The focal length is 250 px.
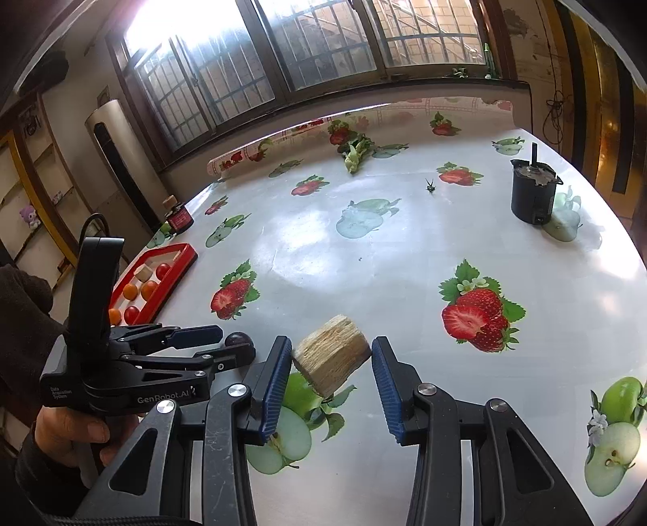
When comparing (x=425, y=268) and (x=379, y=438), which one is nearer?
(x=379, y=438)

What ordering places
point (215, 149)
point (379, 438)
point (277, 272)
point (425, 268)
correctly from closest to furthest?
point (379, 438), point (425, 268), point (277, 272), point (215, 149)

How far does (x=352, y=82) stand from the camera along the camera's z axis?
1.086 metres

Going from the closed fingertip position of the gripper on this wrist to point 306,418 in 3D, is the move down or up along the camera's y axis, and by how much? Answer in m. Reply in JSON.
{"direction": "down", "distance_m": 0.067}

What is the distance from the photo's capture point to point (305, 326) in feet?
0.738

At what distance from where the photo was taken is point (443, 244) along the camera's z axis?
0.243 meters

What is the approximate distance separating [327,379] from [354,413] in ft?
0.231

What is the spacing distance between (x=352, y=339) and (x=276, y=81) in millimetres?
1675

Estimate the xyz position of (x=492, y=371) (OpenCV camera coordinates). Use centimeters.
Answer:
(11.6, 6.6, 14.2)

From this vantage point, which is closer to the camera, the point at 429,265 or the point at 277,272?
the point at 429,265

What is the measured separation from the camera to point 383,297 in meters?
0.221

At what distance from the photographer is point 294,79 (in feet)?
3.914

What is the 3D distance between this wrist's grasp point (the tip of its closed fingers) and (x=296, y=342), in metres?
0.094

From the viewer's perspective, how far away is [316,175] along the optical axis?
480 millimetres

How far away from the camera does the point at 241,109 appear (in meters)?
1.447

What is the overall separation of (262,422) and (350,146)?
1.713 ft

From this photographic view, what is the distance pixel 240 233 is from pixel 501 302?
0.383 metres

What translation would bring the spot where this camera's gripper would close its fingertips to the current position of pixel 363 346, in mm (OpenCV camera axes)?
(15, -4, -13)

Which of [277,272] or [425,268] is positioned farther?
[277,272]

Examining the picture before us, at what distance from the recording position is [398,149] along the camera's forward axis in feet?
1.523

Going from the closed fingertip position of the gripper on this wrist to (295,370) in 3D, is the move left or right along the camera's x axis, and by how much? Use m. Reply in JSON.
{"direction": "left", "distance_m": 0.030}

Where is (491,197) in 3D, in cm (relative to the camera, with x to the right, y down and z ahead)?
(21.8, -11.0, 27.3)

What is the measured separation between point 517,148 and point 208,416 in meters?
0.575

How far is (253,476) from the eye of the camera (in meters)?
0.137

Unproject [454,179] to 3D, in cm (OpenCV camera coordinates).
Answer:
(19.1, -15.2, 32.5)

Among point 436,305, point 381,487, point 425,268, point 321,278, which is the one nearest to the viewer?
point 381,487

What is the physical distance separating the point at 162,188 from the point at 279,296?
2.169 m
